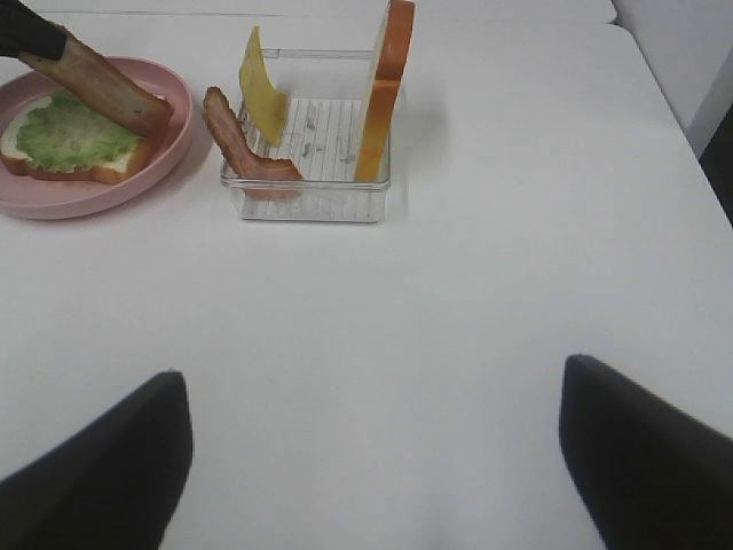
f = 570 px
Wrist image vertical direction from the gripper's centerline for the bacon at [83, 71] = up
the bacon at [83, 71] depth value (mm) = 457
sideways alignment to the bacon at [83, 71] (mm; positive means right) = -217
